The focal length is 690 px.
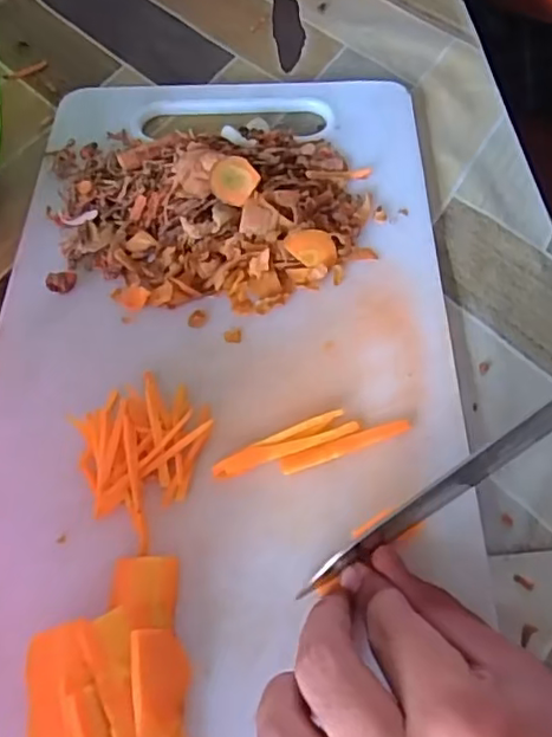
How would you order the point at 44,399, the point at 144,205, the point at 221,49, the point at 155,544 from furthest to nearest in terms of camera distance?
the point at 221,49 > the point at 144,205 > the point at 44,399 > the point at 155,544

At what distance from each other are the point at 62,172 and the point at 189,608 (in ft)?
0.73

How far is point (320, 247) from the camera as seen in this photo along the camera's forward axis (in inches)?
12.42

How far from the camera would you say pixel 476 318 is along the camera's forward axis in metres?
0.32

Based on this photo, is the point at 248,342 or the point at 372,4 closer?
the point at 248,342

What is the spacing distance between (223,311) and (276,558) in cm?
10.7

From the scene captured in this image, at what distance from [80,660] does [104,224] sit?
186mm

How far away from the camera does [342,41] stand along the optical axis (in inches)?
16.09

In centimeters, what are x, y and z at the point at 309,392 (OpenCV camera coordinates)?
(1.4, 0.7, 29.6)

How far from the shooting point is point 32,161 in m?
0.37

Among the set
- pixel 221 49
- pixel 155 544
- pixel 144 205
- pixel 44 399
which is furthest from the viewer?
pixel 221 49

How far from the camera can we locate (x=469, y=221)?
339 mm

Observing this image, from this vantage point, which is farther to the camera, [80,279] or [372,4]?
[372,4]

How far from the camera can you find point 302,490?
279mm

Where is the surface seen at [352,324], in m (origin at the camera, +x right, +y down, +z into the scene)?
(0.034, -0.022, 0.308)

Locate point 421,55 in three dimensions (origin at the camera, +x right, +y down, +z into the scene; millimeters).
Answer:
(90, -196, 399)

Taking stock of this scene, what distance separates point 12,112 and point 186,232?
15.5cm

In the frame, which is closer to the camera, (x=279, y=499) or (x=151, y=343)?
(x=279, y=499)

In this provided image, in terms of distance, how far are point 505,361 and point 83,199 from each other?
0.21m

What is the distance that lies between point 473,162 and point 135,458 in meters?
0.23

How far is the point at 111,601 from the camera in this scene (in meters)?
0.26

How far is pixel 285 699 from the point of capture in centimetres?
21.1

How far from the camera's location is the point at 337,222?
12.81 inches
